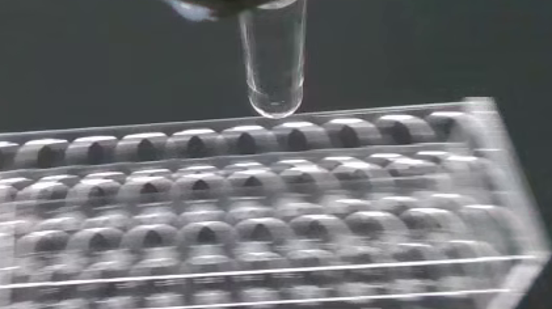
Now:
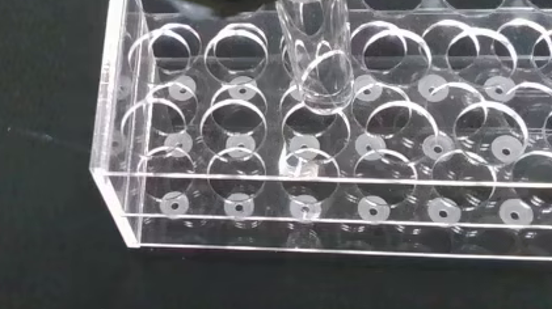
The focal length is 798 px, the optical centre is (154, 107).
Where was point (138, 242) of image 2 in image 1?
out of view
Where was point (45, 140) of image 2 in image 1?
out of view
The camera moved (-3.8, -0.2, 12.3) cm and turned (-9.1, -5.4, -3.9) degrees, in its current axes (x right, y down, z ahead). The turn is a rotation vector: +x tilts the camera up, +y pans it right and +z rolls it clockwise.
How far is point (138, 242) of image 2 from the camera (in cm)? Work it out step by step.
Match in image 1: out of view, so can't triangulate
Depth by eye ≈ 29.1 cm
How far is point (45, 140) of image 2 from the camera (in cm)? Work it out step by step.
Match in image 1: out of view, so can't triangulate
Depth by eye ≈ 31.9 cm
